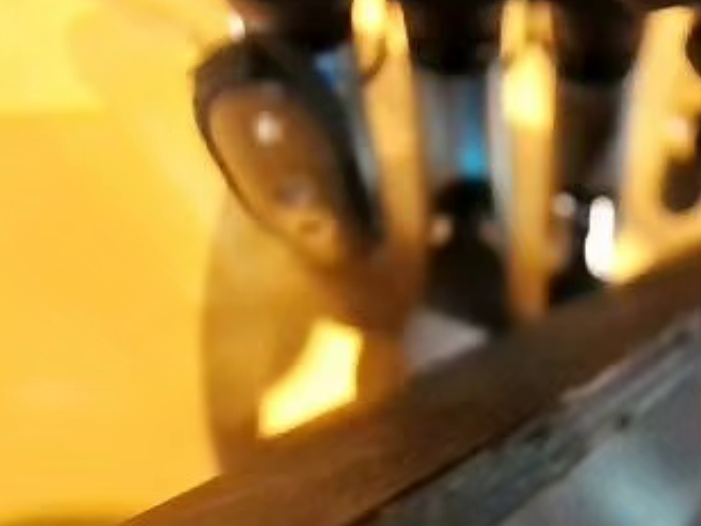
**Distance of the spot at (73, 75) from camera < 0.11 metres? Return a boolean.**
False

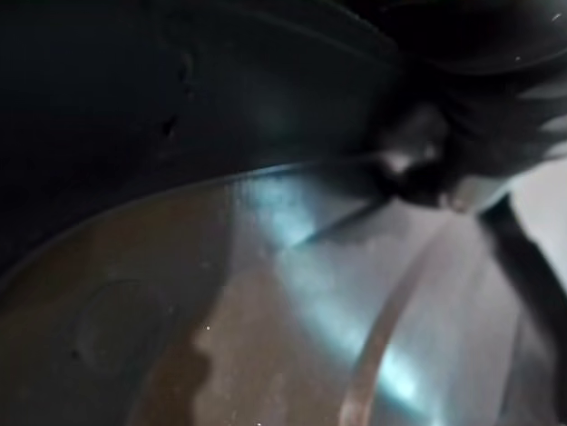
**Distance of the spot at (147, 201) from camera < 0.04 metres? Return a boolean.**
False

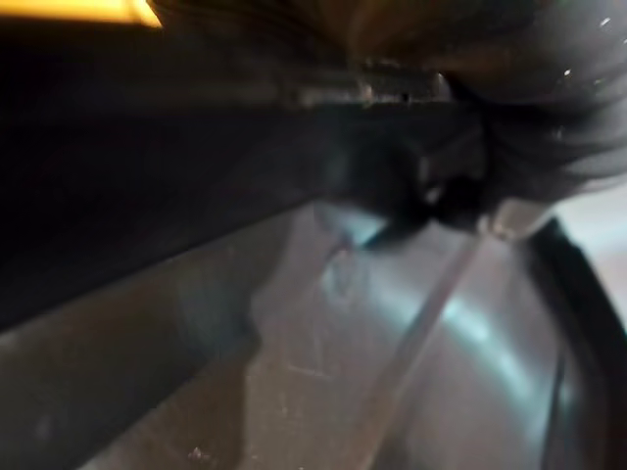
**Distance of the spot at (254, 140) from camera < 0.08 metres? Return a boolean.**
True

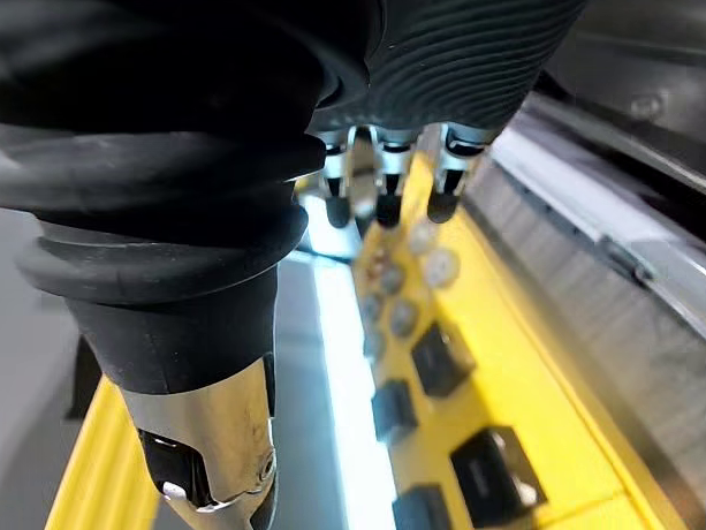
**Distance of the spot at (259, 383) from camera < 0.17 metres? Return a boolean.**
True

